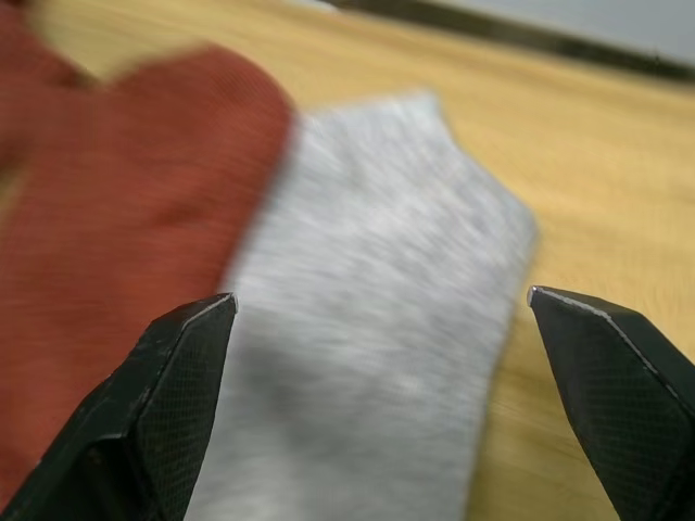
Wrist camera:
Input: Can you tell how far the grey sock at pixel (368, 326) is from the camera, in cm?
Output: Around 11.1 centimeters.
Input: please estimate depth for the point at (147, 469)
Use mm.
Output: Around 60 millimeters.
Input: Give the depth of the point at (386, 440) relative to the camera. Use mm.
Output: Around 101 millimeters.
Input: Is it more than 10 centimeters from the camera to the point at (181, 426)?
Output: No.
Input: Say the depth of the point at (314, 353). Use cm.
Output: Around 10.7 centimeters.
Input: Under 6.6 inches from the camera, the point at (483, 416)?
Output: Yes.
